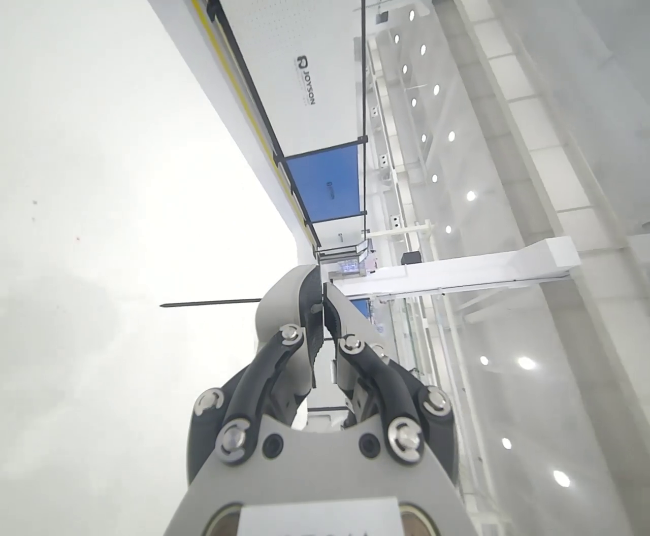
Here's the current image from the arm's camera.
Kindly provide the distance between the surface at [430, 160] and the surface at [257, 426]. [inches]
Around 198.3 in.

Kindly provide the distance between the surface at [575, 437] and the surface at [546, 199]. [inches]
Around 102.0 in.

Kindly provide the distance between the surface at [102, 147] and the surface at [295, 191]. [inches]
Around 80.5 in.

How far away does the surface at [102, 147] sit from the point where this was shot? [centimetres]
Around 18.0 cm.

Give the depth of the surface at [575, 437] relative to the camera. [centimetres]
Around 237.3 cm.

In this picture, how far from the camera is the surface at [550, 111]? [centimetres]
Around 274.2 cm.

